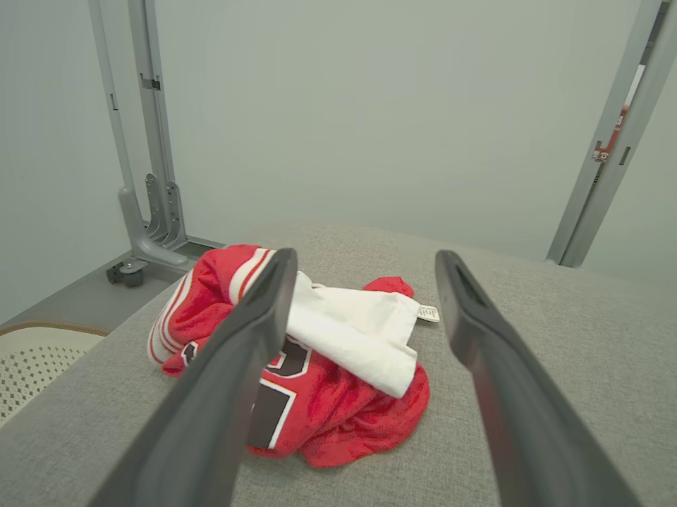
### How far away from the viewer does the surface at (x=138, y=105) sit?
34.9 inches

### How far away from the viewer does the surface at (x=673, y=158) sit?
23.2 inches

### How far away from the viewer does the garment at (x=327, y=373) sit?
9.0 inches

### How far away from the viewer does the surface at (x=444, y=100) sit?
26.5 inches

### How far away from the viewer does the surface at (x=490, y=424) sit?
2.7 inches

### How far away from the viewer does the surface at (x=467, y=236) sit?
31.0 inches

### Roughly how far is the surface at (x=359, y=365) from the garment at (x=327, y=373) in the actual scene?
1.0 inches

